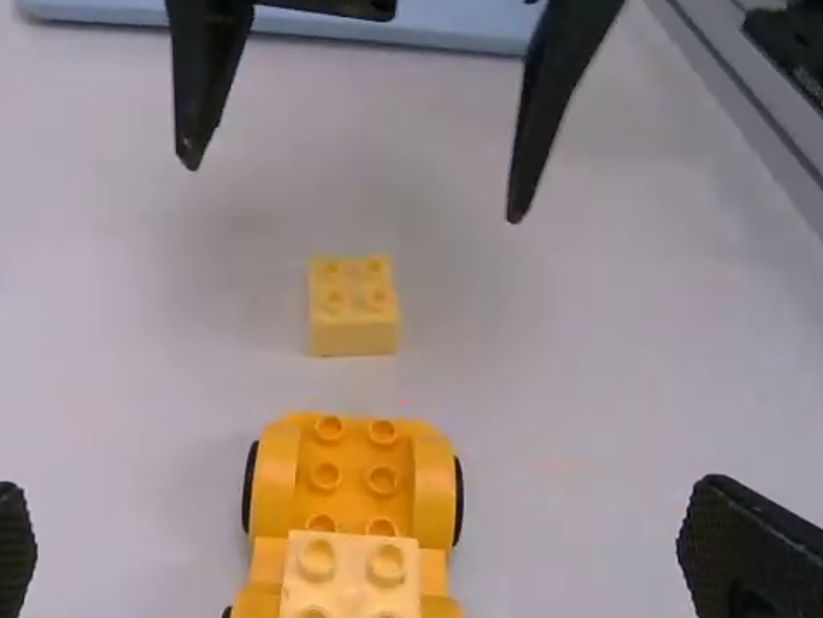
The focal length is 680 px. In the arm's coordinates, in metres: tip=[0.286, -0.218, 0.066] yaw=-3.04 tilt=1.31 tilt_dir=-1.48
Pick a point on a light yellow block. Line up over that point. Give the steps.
Light yellow block: pixel (352, 611)
Going straight down, the gripper lands: below the picture
Error right in the picture: about -0.001 m
Error up in the picture: about 0.014 m
Picture right, in the arm's axes = (cos(yaw), sin(yaw)) = (cos(-3.04), sin(-3.04)) = (-0.995, -0.101)
Picture up, in the arm's axes = (-sin(yaw), cos(yaw)) = (0.101, -0.995)
Move = error right * picture right + error up * picture up = -0.001 * (-0.995, -0.101) + 0.014 * (0.101, -0.995) = (0.002, -0.014) m
Goal = tip + move = (0.286, -0.218) + (0.002, -0.014) = (0.288, -0.232) m
Distance to move = sqrt(0.002^2 + (-0.014)^2) = 0.014 m
Lined up to begin with (within 0.02 m)? 0.014 < 0.02, so yes
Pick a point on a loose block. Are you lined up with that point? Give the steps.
Loose block: pixel (356, 308)
Going straight down, the gripper lands: below the picture
Error right in the picture: about 0.001 m
Error up in the picture: about 0.130 m
Picture right, in the arm's axes = (cos(yaw), sin(yaw)) = (cos(-3.04), sin(-3.04)) = (-0.995, -0.101)
Picture up, in the arm's axes = (-sin(yaw), cos(yaw)) = (0.101, -0.995)
Move = error right * picture right + error up * picture up = 0.001 * (-0.995, -0.101) + 0.130 * (0.101, -0.995) = (0.012, -0.129) m
Goal = tip + move = (0.286, -0.218) + (0.012, -0.129) = (0.298, -0.347) m
Distance to move = sqrt(0.012^2 + (-0.129)^2) = 0.130 m
Lined up (within 0.02 m)? 0.130 >= 0.02, so no
